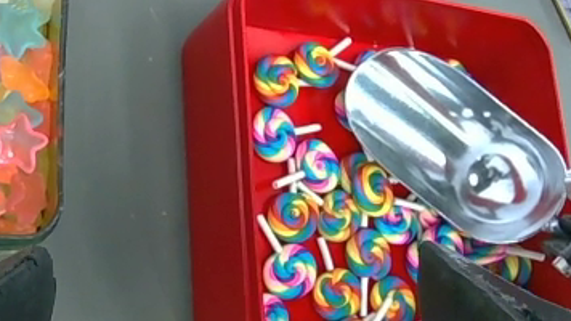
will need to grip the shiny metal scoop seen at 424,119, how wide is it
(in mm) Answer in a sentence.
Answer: A gripper closing on the shiny metal scoop seen at 424,119 needs an opening of about 60 mm.
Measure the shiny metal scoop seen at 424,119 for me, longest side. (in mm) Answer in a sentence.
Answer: Measured along its longest side, the shiny metal scoop seen at 424,119 is about 116 mm.
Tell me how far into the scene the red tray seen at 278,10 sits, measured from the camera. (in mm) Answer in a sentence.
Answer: The range from the camera to the red tray seen at 278,10 is 300 mm.
